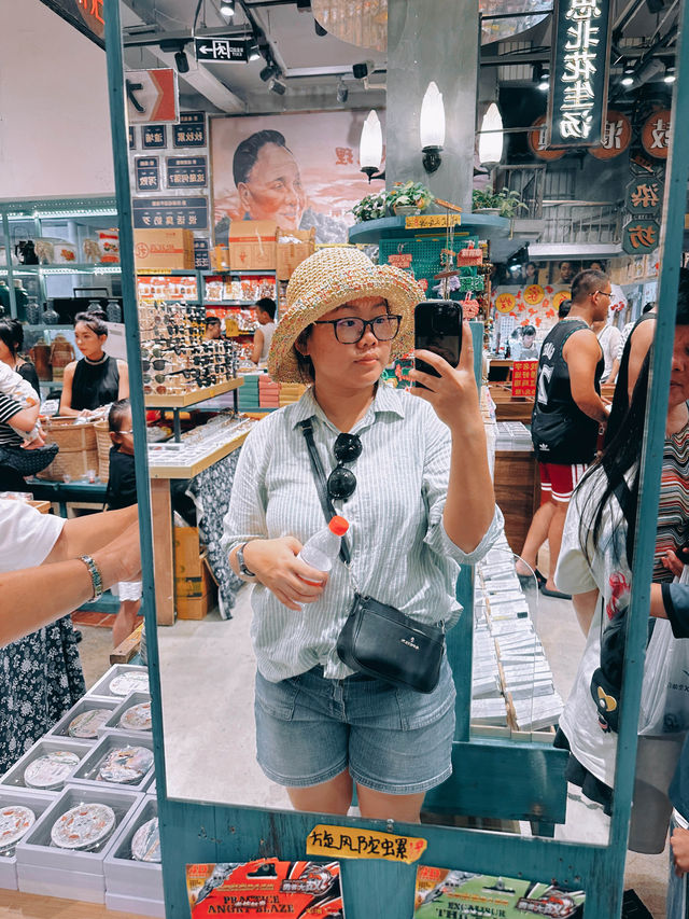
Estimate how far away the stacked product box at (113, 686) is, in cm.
194.0
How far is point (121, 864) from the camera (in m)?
1.299
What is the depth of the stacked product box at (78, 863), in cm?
132.4
